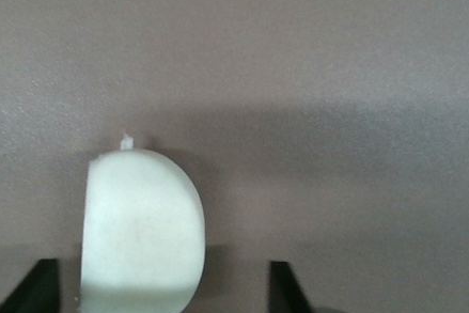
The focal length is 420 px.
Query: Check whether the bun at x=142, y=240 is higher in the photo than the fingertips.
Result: yes
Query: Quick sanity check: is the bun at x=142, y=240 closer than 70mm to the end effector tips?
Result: yes
